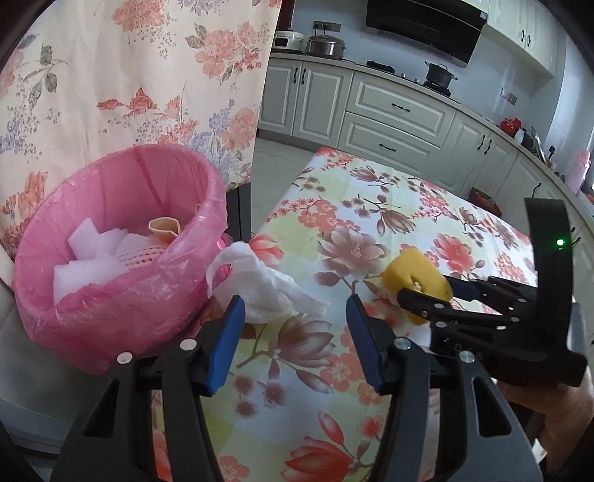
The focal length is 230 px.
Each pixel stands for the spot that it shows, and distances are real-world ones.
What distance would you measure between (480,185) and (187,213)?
185.1 centimetres

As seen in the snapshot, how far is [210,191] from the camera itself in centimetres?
16.7

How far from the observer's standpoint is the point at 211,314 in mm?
179

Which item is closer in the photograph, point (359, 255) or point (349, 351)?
point (349, 351)

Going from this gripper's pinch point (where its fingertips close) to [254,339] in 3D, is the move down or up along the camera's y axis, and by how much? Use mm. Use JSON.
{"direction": "down", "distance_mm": 42}

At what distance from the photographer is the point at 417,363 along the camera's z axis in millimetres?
62

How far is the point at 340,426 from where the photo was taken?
0.128 m

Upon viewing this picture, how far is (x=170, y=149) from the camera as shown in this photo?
0.221m

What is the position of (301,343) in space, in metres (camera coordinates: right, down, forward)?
(0.005, 0.080, 0.173)

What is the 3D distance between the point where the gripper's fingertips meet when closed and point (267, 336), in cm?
6.3

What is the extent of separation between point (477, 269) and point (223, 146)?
56.0 cm

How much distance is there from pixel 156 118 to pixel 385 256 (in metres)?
0.387

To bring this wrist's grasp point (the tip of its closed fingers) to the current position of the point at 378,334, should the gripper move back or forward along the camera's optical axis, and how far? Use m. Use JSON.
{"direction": "back", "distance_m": 0.047}

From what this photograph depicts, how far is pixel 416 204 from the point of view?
332 mm

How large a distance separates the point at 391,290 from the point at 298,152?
68.77 inches

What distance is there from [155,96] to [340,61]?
4.783 feet

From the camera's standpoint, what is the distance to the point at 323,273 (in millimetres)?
222

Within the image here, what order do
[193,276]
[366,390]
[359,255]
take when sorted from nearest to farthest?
1. [193,276]
2. [366,390]
3. [359,255]

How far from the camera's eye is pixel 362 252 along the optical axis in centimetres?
24.8

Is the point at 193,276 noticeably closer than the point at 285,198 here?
Yes

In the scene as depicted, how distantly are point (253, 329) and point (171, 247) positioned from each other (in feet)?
0.313

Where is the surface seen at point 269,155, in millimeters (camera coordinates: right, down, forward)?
(-202, -685, 1670)

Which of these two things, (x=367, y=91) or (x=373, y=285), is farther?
(x=367, y=91)

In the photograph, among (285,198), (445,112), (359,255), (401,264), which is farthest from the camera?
(445,112)

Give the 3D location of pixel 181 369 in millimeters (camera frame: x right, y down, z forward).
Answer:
(-38, 42, 62)

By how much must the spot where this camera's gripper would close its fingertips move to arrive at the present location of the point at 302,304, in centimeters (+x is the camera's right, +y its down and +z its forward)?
(0.5, 0.7, 2.6)

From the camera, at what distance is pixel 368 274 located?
0.746 feet
